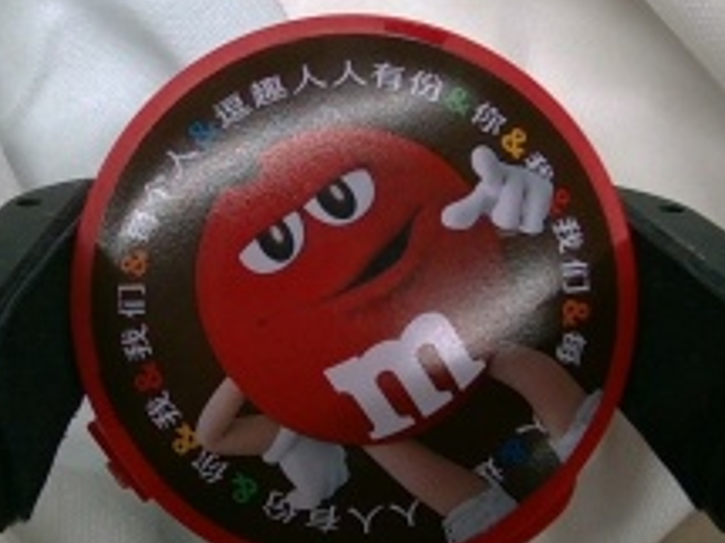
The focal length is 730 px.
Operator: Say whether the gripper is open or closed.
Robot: The gripper is open, with its dark jaws spread apart on either side of the round object.
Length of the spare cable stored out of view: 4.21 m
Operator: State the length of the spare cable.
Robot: 4.21 m
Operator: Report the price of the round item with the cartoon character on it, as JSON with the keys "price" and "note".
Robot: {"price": null, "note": "The photo doesn't show what the item cost, so its price can't be told."}
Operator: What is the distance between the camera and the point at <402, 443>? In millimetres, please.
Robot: Its depth is about 71 millimetres.
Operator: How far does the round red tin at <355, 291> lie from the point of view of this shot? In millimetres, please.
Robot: About 70 millimetres from the camera.
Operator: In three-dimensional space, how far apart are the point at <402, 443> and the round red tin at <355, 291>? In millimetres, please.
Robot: Just about 15 millimetres.
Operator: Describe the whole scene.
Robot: A round, red-rimmed item lies on a whitish surface, with a dark gripper jaw on its left and another on its right. Its dark face shows a red M&M's cartoon character with white gloves and a white letter m, ringed by Chinese characters and colourful ampersands.
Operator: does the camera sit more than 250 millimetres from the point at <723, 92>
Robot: no
